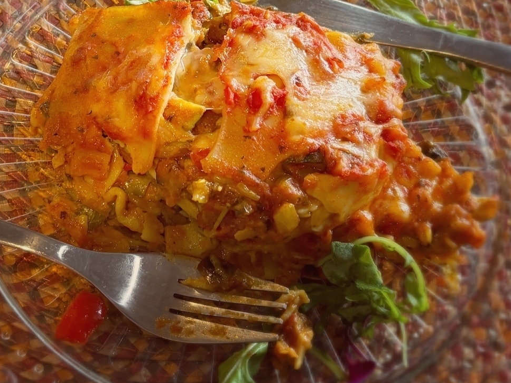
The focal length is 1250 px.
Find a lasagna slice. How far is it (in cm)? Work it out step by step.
Position in the image: (239, 145)
Edges: (42, 99), (494, 202)
Apparent size = √((494 - 42)² + (202 - 99)²) = 464 px
Actual size ≈ 15.2 cm
Distance = focal length × actual size / apparent size = 1250 × 15.2 / 464 = 40.9 cm
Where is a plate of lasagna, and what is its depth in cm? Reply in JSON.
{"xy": [225, 180], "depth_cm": 39.6}
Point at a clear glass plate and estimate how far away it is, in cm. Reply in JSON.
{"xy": [132, 377], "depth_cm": 38.5}
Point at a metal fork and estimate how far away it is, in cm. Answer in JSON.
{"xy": [107, 273], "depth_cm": 39.3}
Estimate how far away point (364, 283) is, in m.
0.392
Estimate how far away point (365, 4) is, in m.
0.465
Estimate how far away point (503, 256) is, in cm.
41.5
